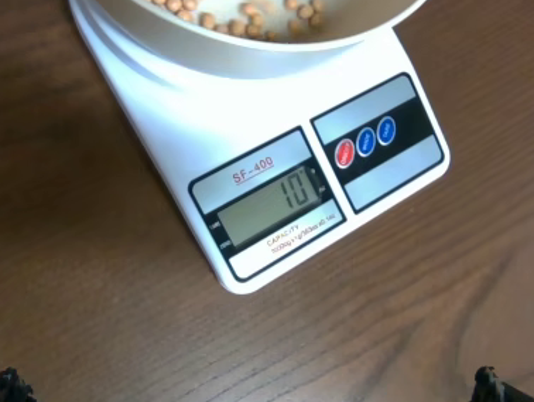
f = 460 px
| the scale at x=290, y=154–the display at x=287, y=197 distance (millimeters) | 22 |
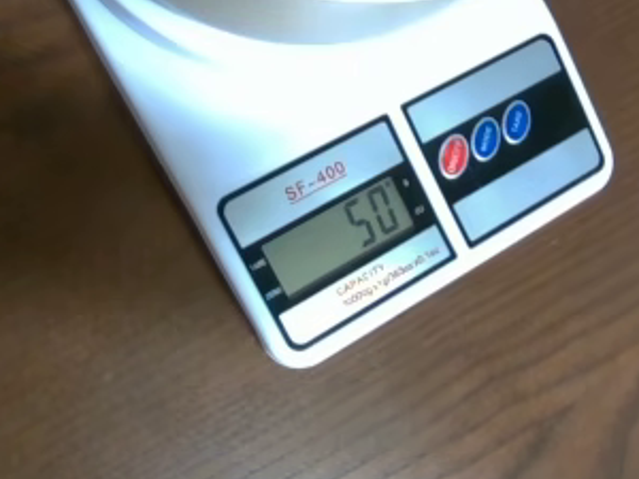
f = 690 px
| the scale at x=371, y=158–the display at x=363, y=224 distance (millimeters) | 22 |
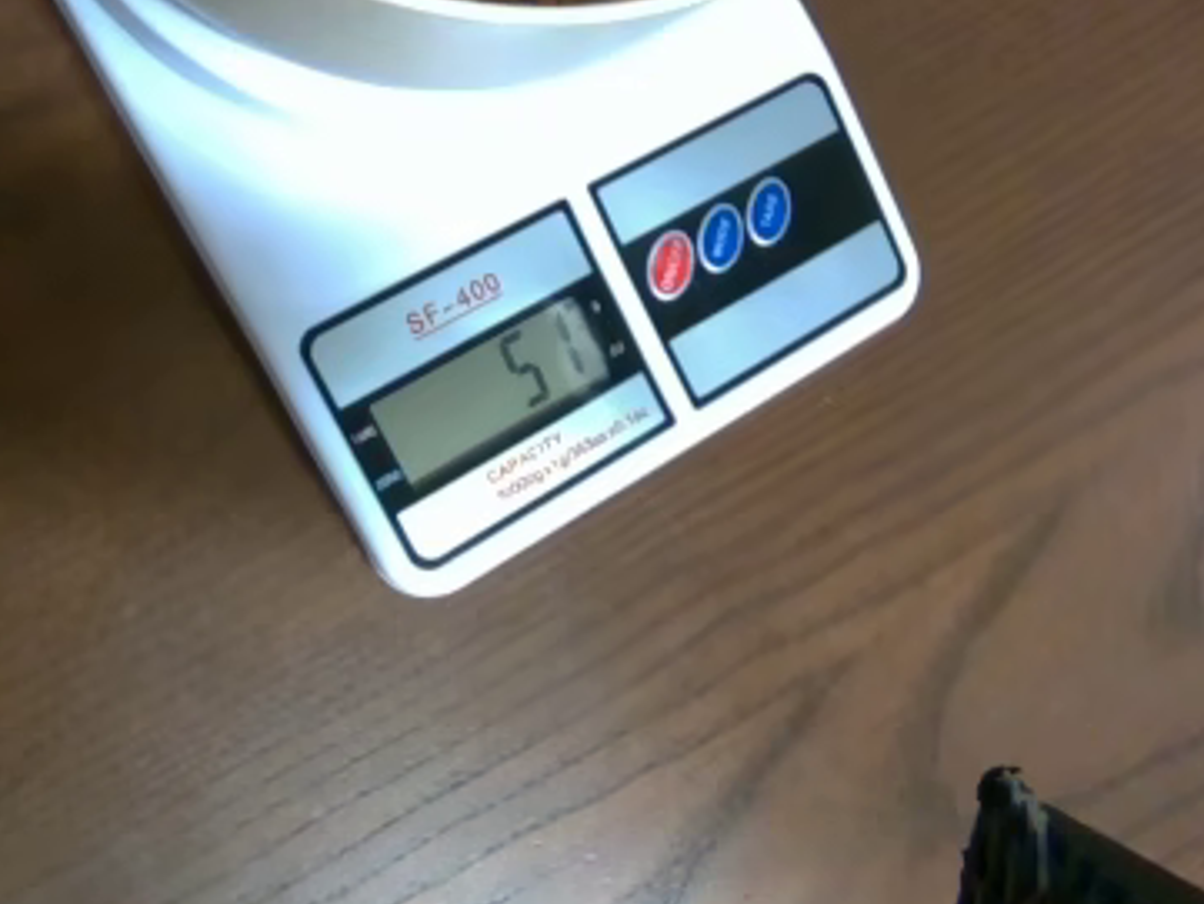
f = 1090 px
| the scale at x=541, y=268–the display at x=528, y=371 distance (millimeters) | 22 |
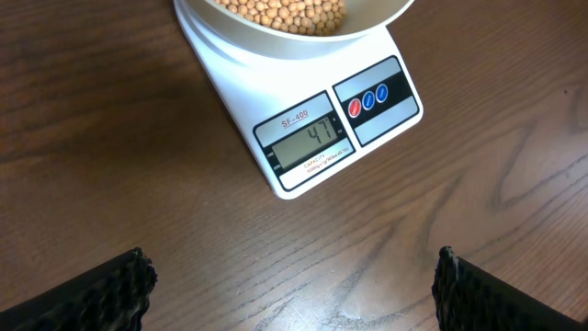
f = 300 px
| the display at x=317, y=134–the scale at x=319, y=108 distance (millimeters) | 20 |
